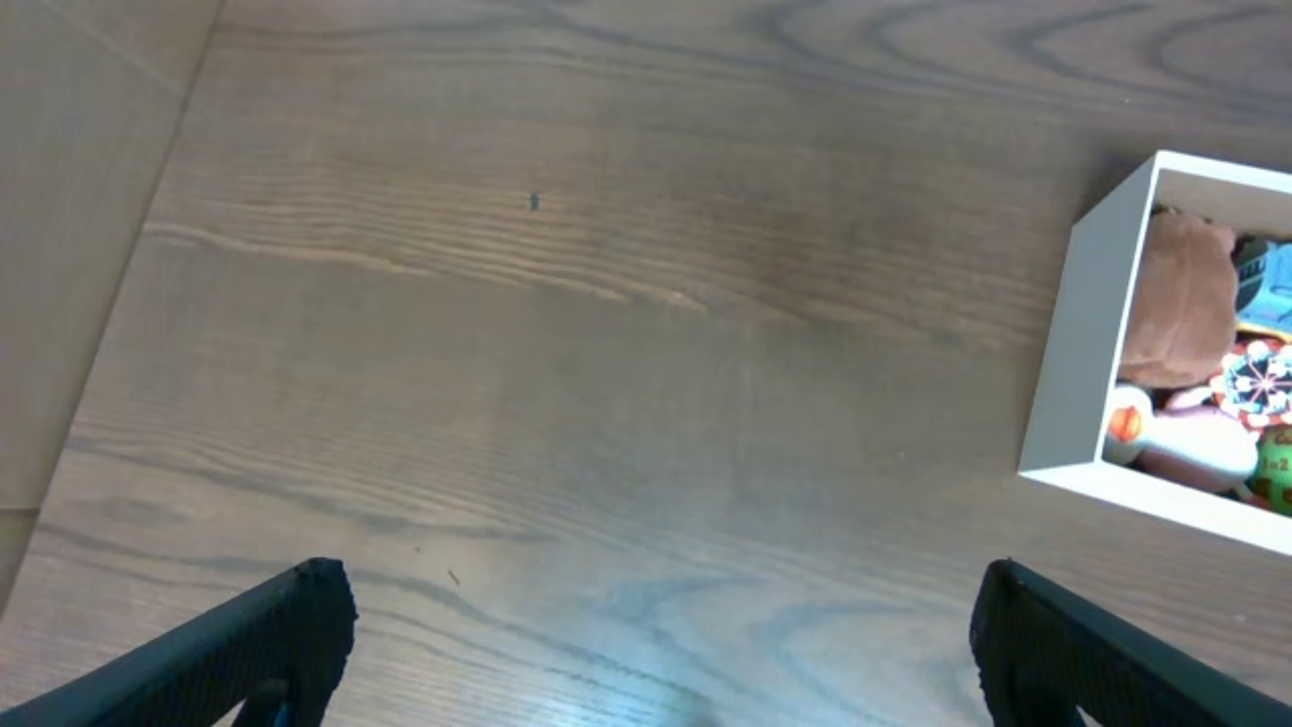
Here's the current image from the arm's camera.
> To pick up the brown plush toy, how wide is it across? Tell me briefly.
0.054m, roughly.
